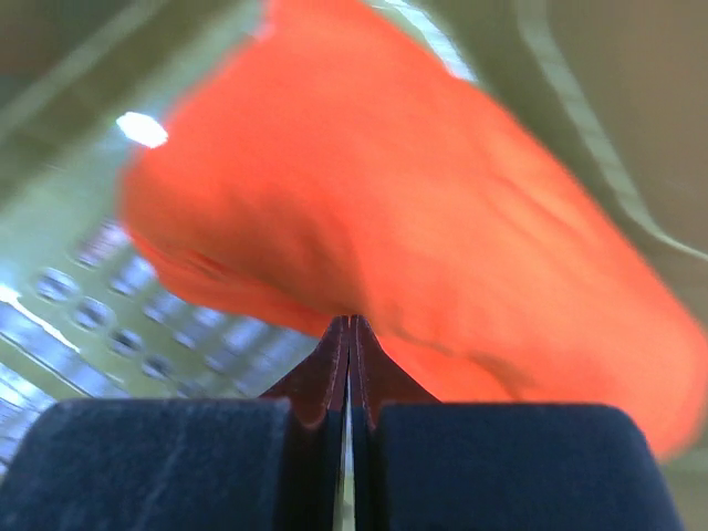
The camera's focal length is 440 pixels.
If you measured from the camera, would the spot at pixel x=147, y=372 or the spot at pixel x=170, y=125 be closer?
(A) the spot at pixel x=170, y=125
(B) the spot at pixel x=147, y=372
A
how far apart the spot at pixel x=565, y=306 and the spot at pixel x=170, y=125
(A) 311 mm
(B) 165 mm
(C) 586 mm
B
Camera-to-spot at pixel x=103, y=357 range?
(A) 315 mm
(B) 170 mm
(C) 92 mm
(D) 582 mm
B
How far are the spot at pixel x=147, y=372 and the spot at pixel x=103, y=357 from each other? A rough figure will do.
17 mm.
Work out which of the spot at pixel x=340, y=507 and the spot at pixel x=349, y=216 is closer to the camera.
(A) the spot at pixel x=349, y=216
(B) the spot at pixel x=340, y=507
B
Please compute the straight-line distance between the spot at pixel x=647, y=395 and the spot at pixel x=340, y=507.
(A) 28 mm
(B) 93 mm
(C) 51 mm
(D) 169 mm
D
